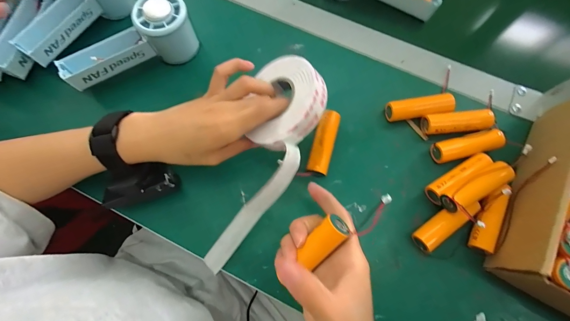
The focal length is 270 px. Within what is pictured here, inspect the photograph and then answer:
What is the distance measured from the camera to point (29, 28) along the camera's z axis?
0.31 m

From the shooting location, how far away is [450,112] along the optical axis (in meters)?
0.31

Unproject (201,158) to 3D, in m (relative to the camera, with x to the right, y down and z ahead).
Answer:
(-0.077, -0.002, 0.251)

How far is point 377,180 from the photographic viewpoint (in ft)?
1.00

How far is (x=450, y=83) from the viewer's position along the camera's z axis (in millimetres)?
334

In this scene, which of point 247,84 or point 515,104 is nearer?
point 247,84

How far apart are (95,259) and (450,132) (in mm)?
417

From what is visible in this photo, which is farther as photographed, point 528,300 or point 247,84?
point 528,300

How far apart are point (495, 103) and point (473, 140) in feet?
0.23

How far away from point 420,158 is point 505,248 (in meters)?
0.11

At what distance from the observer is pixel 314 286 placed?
6.92 inches

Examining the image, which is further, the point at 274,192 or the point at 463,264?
the point at 463,264

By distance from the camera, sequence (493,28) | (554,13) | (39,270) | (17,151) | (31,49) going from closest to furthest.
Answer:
(39,270) < (17,151) < (31,49) < (554,13) < (493,28)

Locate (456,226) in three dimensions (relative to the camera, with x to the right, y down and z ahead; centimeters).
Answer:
(17.0, 6.6, 27.3)

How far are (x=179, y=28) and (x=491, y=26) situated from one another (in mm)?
632

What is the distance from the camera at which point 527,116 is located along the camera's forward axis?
1.060ft

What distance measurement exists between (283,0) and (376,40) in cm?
13.7

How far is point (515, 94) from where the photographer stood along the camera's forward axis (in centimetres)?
32.9

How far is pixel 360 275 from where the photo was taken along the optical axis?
19.7 centimetres

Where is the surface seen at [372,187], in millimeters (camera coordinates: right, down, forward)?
(96, 30, 302)

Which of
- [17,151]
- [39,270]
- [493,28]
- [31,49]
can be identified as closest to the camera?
[39,270]

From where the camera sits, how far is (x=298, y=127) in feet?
0.75

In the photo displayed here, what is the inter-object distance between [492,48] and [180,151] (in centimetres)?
69.6
